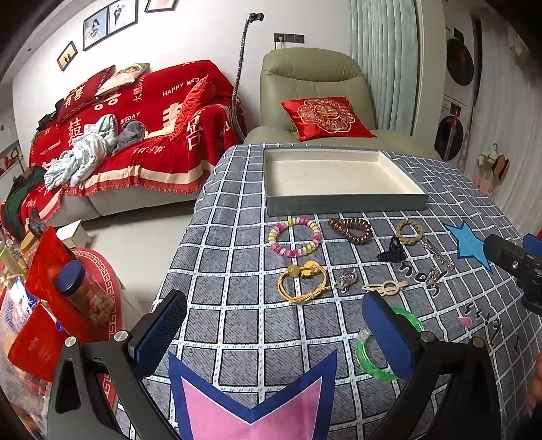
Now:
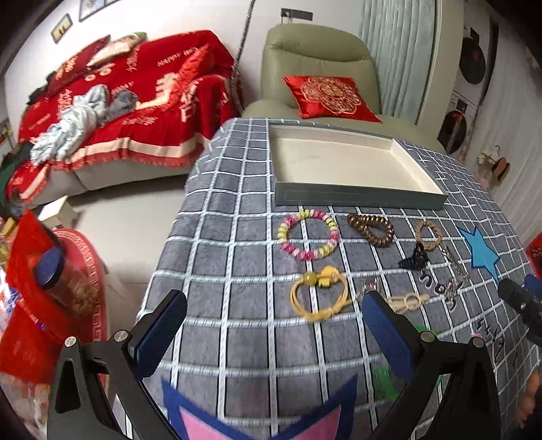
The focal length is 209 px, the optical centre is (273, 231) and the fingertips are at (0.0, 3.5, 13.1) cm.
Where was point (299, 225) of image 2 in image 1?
[287, 230]
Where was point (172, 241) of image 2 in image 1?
[183, 247]
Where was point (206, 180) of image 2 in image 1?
[211, 199]
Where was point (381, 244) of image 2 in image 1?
[360, 242]
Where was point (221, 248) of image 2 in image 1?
[222, 251]
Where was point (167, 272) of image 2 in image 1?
[178, 270]
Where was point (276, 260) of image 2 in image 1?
[267, 259]
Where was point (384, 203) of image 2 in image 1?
[365, 208]
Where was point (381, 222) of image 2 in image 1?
[359, 223]
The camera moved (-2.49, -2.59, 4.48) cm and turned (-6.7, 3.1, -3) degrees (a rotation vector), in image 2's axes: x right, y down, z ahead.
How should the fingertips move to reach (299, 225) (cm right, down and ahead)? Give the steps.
Same point in image 1: (287, 230)
Lens distortion: small
With the camera's turn undone = (287, 230) rotated by (6.7, -3.1, 3) degrees = (276, 206)
Parallax in x = 276 - 299 = -23 px
Pixels from centre = 276 - 273 = 3 px
Depth = (focal length * move right - pixels from centre * move ahead) / parallax = (209 * (-2.49) - 3 * 4.48) / (-23) = (-520.41 - 13.44) / (-23) = -533.85 / (-23) = 23.2 cm
Right of the camera = (x - centre x) * depth / focal length = (299 - 273) * 23.2 / 209 = 2.9 cm
Down from the camera = (y - centre y) * depth / focal length = (225 - 231) * 23.2 / 209 = -0.7 cm
Offset = (right, down, depth) - fingertips = (2.9, -0.7, 23.2) - (0.0, 3.5, 13.1) = (2.9, -4.2, 10.1) cm
Between the fingers? no
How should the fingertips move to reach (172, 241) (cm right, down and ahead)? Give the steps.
Same point in image 1: (183, 247)
Lens distortion: small
With the camera's turn undone = (183, 247) rotated by (6.7, -3.1, 3) degrees = (169, 217)
Parallax in y = 217 - 241 = -24 px
Pixels from centre = 217 - 231 = -14 px
Depth = (focal length * move down - pixels from centre * move ahead) / parallax = (209 * (-2.59) - (-14) * 4.48) / (-24) = (-541.31 - (-62.72)) / (-24) = -478.59 / (-24) = 19.9 cm
Right of the camera ~ -10.4 cm
Down from the camera ~ 1.1 cm
Offset = (right, down, depth) - fingertips = (-10.4, 1.1, 19.9) - (0.0, 3.5, 13.1) = (-10.4, -2.4, 6.8) cm
Between the fingers? no
